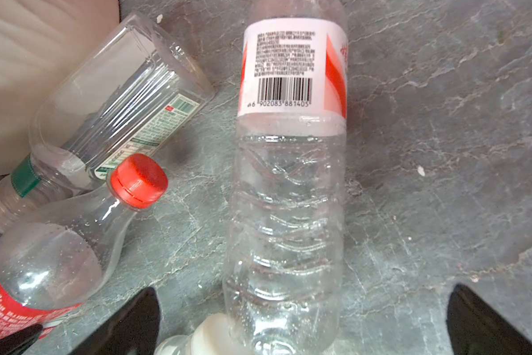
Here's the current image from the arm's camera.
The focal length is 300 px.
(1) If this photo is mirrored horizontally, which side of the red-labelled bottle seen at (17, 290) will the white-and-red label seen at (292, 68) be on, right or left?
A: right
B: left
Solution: B
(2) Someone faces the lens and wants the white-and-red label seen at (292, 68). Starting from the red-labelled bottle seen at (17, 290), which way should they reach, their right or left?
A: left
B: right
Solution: A
